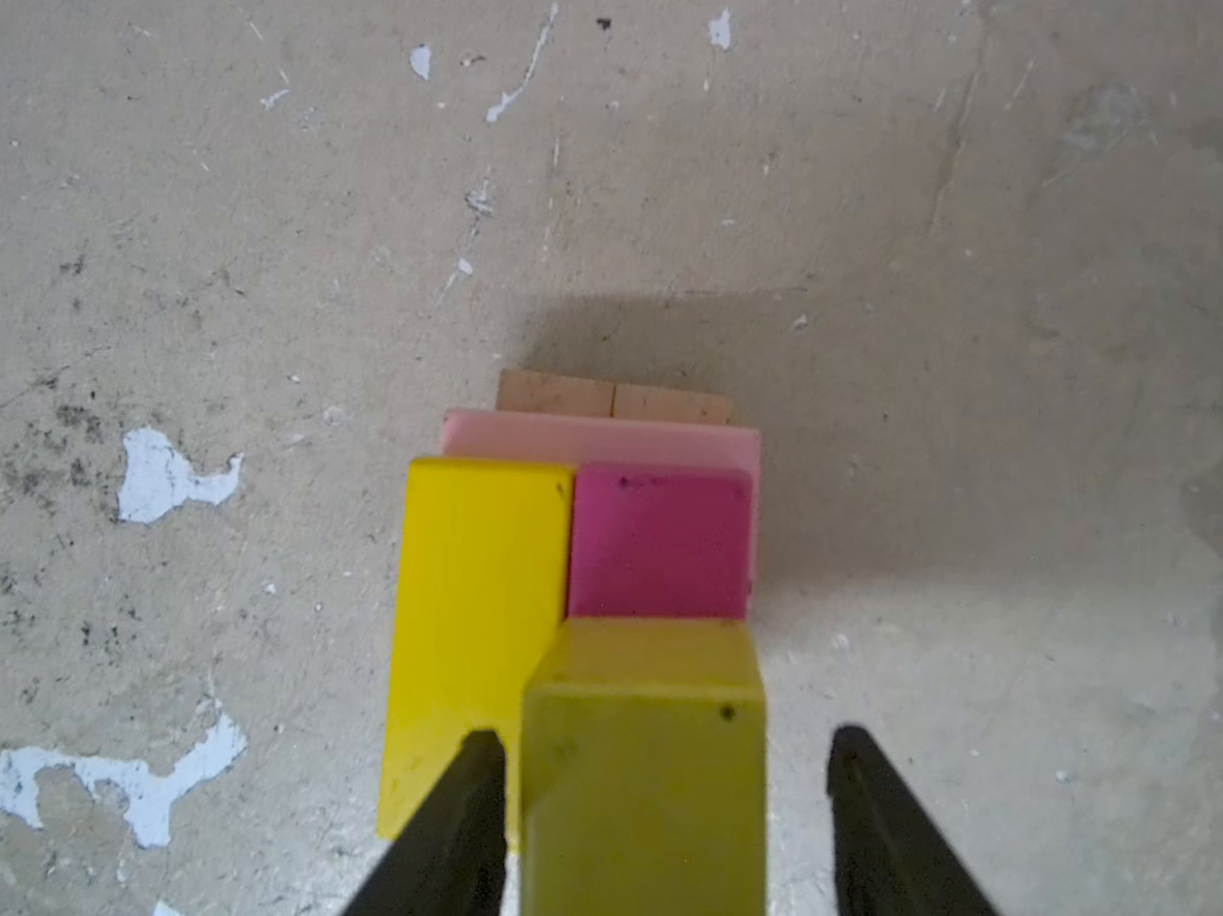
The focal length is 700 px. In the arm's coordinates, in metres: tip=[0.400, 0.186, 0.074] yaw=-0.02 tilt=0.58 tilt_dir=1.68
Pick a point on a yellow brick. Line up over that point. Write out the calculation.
Yellow brick: at (646, 703)
Spot straight below the gripper: (653, 772)
Gap right in the image ≈ 0.001 m
Gap up in the image ≈ 0.012 m
Image right, in the arm's axes = (cos(yaw), sin(yaw)) = (cos(-0.02), sin(-0.02)) = (1.000, -0.020)
Image up, in the arm's axes = (-sin(yaw), cos(yaw)) = (0.020, 1.000)
Move = gap right × image right + gap up × image up = 0.001 × (1.000, -0.020) + 0.012 × (0.020, 1.000) = (0.001, 0.012) m
New position = tip + move = (0.400, 0.186) + (0.001, 0.012) = (0.401, 0.198) m
Distance to move = √(0.001² + 0.012²) = 0.012 m
Lined up already (within 0.02 m)? 0.012 < 0.02, so yes
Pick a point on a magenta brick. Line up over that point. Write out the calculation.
Magenta brick: at (660, 561)
Spot straight below the gripper: (653, 772)
Gap right in the image ≈ 0.001 m
Gap up in the image ≈ 0.023 m
Image right, in the arm's axes = (cos(yaw), sin(yaw)) = (cos(-0.02), sin(-0.02)) = (1.000, -0.020)
Image up, in the arm's axes = (-sin(yaw), cos(yaw)) = (0.020, 1.000)
Move = gap right × image right + gap up × image up = 0.001 × (1.000, -0.020) + 0.023 × (0.020, 1.000) = (0.001, 0.023) m
New position = tip + move = (0.400, 0.186) + (0.001, 0.023) = (0.401, 0.209) m
Distance to move = √(0.001² + 0.023²) = 0.023 m
Lined up already (within 0.02 m)? 0.023 ≥ 0.02, so no
